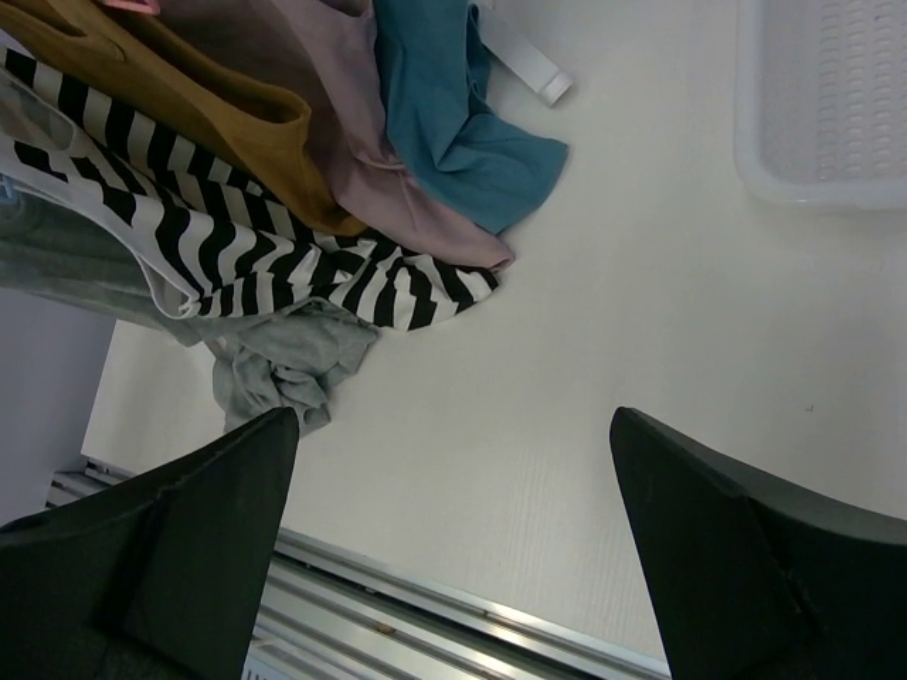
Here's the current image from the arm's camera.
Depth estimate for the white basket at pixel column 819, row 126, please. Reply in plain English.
The depth of the white basket is 15.9 in.

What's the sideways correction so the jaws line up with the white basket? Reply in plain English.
I need to move sideways to line up with the white basket, and the move is 10.6 in right.

